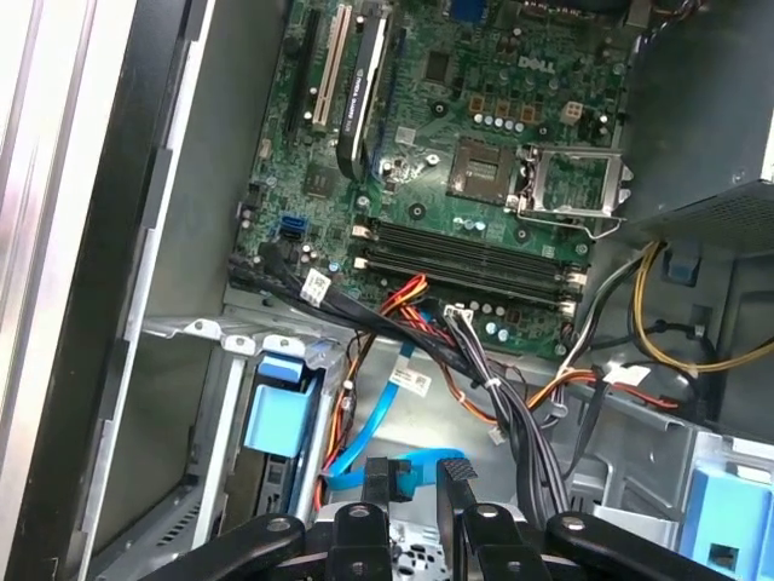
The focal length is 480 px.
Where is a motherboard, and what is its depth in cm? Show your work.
Location: (439, 133)
Opposite edges: (266, 111), (622, 199)
Apparent span = sqrt((622 - 266)^2 + (199 - 111)^2) = 367 px
Actual span ≈ 25.1 cm
Distance = focal length * actual span / apparent span = 480 * 25.1 / 367 = 32.8 cm
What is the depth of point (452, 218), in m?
0.340
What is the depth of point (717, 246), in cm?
30.6
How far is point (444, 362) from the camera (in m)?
0.283
